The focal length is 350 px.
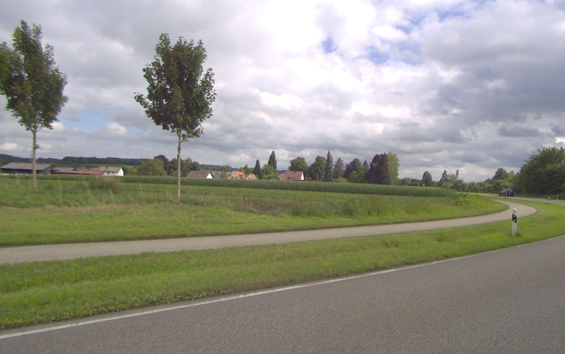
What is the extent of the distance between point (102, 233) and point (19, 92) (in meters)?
10.0

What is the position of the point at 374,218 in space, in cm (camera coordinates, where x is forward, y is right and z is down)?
(1807, 464, 201)

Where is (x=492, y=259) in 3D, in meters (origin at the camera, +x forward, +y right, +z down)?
(8.33, 4.85, 1.82)

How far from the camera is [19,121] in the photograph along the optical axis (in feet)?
53.6

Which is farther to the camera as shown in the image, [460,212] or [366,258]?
[460,212]

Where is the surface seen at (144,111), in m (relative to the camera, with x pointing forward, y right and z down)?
(15.29, -6.08, -2.77)

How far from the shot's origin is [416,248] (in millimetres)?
9200

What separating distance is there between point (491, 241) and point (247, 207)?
1019 cm

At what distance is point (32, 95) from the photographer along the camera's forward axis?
15868 millimetres

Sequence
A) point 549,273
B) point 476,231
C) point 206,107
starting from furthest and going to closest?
point 206,107
point 476,231
point 549,273

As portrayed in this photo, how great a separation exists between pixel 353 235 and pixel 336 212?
7069 millimetres

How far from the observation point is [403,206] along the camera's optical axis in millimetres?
23493

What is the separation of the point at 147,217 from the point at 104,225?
1.67 m

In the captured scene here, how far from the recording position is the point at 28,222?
1031 centimetres

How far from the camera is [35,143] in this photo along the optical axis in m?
16.5

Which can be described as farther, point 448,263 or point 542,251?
point 542,251

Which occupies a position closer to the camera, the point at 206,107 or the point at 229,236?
the point at 229,236

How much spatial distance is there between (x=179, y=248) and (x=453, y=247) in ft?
23.2

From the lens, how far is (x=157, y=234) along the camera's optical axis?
10805 mm

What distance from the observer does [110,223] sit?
11.3 metres

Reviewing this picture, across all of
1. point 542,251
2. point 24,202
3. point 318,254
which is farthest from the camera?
point 24,202

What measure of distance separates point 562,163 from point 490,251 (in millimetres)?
88858

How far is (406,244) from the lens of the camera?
10351mm
